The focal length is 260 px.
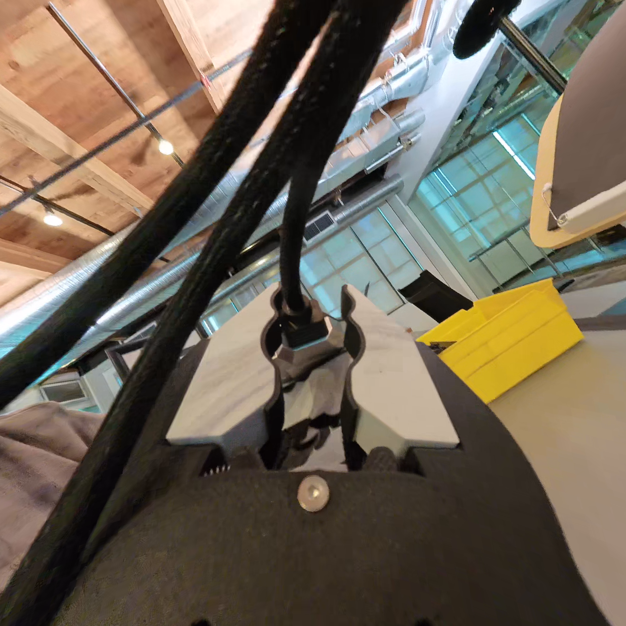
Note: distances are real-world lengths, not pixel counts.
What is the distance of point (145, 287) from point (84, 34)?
7.802 ft

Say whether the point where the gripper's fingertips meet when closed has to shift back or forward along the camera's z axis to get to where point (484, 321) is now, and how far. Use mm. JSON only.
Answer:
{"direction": "forward", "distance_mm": 442}

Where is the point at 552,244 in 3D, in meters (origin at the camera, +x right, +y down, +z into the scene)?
(0.300, -0.086, 0.329)

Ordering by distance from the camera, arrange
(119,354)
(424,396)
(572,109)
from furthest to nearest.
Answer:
(119,354) > (572,109) > (424,396)

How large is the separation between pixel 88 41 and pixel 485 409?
2933 mm

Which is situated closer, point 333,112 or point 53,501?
point 333,112

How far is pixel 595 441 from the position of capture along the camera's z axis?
0.238m

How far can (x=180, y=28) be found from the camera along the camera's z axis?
1.727m

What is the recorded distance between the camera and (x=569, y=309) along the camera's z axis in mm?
533

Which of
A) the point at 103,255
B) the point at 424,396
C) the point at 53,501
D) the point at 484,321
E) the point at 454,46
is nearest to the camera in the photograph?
the point at 424,396

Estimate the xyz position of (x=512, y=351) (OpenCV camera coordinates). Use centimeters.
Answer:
(29.9, 5.8, 39.4)

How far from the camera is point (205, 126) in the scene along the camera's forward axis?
8.862 ft

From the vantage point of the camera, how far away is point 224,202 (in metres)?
2.843

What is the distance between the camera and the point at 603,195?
254 mm

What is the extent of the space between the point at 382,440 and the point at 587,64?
56.8 centimetres

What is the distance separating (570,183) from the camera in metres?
0.316

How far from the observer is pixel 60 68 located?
1798 millimetres

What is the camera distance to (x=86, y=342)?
11.740 ft

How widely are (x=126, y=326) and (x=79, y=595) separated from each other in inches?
236.69

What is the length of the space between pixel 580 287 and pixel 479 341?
11.596 ft

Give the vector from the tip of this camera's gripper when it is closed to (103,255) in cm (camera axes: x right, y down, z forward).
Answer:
(-214.0, -56.9, 252.6)

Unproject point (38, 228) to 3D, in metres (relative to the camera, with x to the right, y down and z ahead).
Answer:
(-2.753, -0.847, 2.638)

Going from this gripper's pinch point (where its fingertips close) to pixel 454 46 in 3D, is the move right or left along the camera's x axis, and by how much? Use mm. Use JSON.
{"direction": "right", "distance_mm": 767}

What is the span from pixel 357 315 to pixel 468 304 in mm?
1286

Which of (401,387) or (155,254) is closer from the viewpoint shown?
(155,254)

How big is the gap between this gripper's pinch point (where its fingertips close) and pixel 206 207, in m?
3.076

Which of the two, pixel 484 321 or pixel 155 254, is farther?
pixel 484 321
